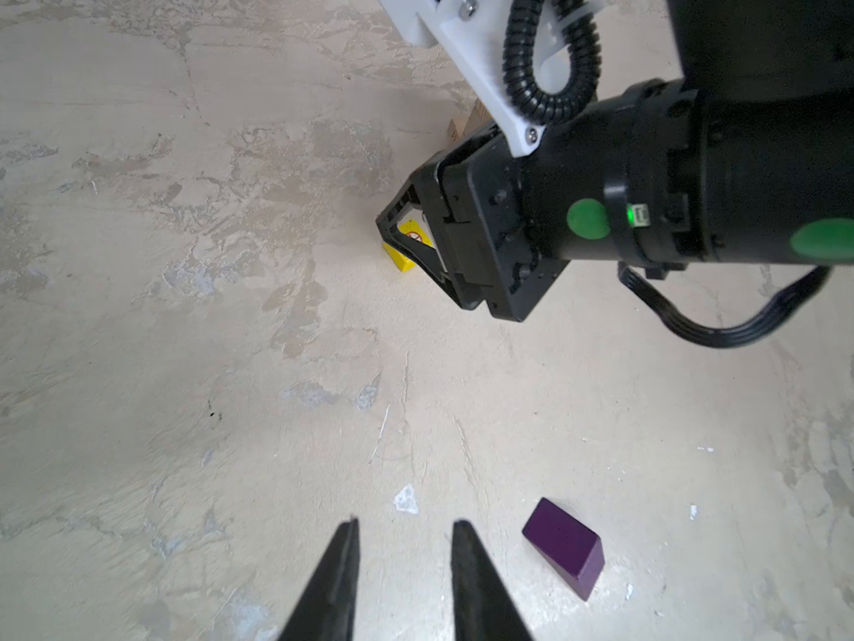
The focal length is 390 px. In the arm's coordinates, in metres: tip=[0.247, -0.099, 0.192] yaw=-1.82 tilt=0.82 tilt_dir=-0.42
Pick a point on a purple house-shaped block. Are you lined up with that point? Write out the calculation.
Purple house-shaped block: pixel (563, 548)
Going straight down, the gripper lands at: (355, 459)
Error right in the image ≈ 0.137 m
Error up in the image ≈ -0.052 m
Image right, in the arm's axes = (cos(yaw), sin(yaw)) = (cos(-1.82), sin(-1.82)) = (-0.247, -0.969)
Image up, in the arm's axes = (-sin(yaw), cos(yaw)) = (0.969, -0.247)
Move = error right × image right + error up × image up = 0.137 × (-0.247, -0.969) + (-0.052) × (0.969, -0.247) = (-0.084, -0.120) m
New position = tip + move = (0.247, -0.099) + (-0.084, -0.120) = (0.163, -0.219) m
Distance to move = √((-0.084)² + (-0.120)²) = 0.146 m
Lined up (within 0.02 m)? 0.146 ≥ 0.02, so no
